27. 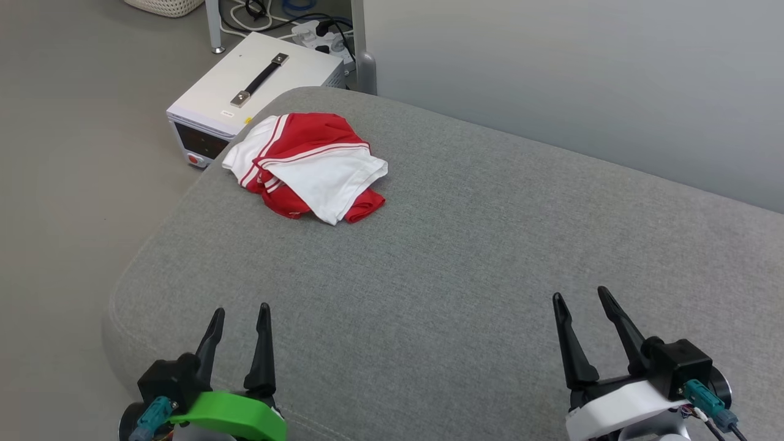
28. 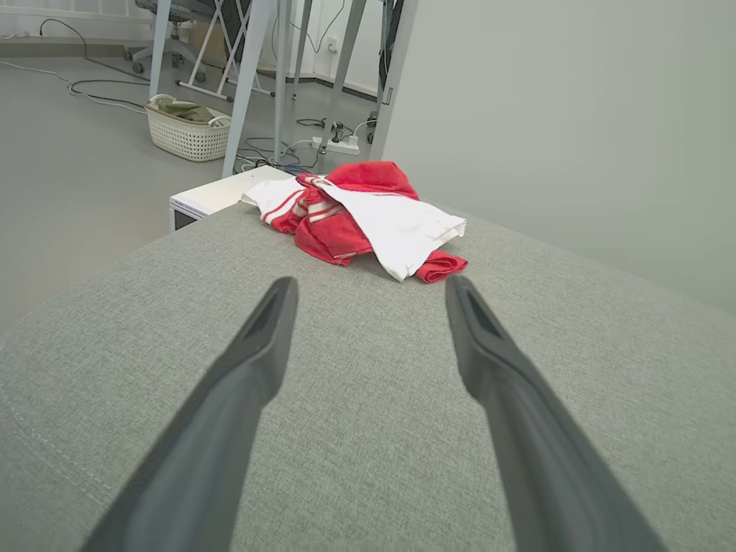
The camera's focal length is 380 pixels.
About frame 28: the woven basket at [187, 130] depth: 126.7 centimetres
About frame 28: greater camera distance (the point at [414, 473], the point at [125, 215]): the point at [125, 215]
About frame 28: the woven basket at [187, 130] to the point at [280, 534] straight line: 138.5 centimetres
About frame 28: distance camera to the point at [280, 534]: 19.0 centimetres
